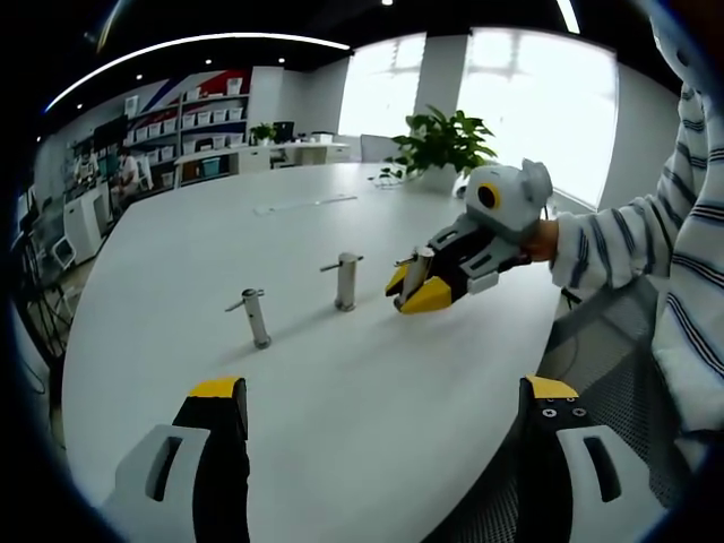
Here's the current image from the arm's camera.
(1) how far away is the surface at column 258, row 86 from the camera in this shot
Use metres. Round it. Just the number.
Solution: 3.3
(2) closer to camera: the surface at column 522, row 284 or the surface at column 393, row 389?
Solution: surface at column 393, row 389
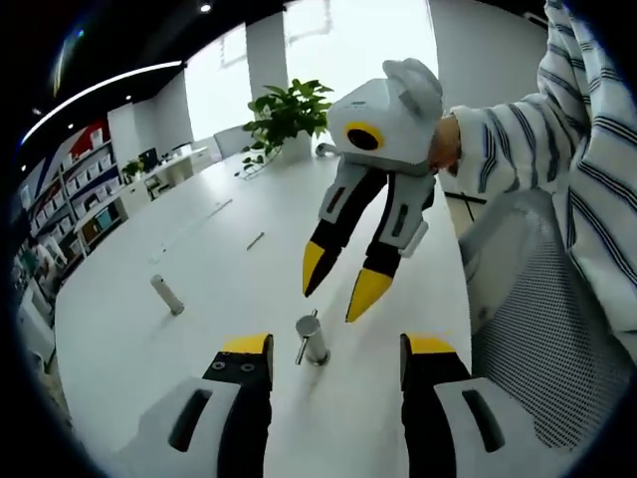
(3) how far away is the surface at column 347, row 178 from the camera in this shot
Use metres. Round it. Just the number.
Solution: 0.2
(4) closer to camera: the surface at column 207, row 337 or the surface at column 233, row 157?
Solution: surface at column 207, row 337
